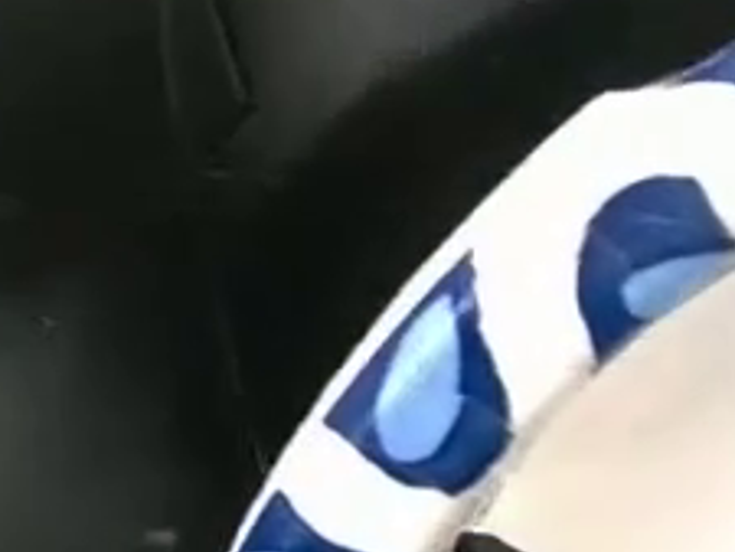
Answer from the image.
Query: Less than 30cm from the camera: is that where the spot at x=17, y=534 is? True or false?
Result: true
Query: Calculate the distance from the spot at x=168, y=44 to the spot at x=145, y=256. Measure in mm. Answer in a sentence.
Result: The spot at x=168, y=44 and the spot at x=145, y=256 sit about 23mm from each other.
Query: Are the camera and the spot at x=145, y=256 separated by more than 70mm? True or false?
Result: true
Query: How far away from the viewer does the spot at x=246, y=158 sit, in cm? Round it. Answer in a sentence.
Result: The spot at x=246, y=158 appears at a camera distance of 11cm.
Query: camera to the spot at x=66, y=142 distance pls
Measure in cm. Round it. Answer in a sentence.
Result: Looking through the camera, the spot at x=66, y=142 is about 11cm away.
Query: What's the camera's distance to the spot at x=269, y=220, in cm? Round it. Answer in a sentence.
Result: The distance from the camera to the spot at x=269, y=220 is 12cm.
